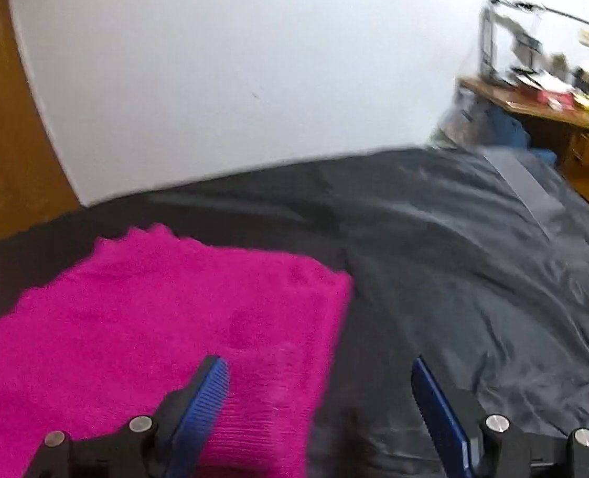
Query: Tell me: point (123, 185) or point (414, 118), which is nearer the camera?
1) point (123, 185) 2) point (414, 118)
Result: 2) point (414, 118)
Query: Along the viewing direction, how far away is point (463, 161)?
1) 0.35 m 2) 0.08 m 3) 0.13 m 4) 0.21 m
Result: 1) 0.35 m
Query: Does the gap between the lens and point (482, 223) exceed 0.1 m?
1) No 2) Yes
Result: 2) Yes
Query: Which sits further from the lens, point (456, 49) or point (587, 286)?
1) point (456, 49) 2) point (587, 286)
Result: 1) point (456, 49)
Query: For this image, determine the depth of point (227, 453).
1) 0.12 m 2) 0.20 m
Result: 1) 0.12 m
Query: Quick check: how far is point (227, 453) from point (456, 49)?
1) 2.78 m 2) 1.61 m
Result: 2) 1.61 m
Query: how far point (414, 118) from point (482, 223)
1) 2.40 m 2) 0.73 m 3) 1.32 m 4) 4.34 m
Result: 3) 1.32 m
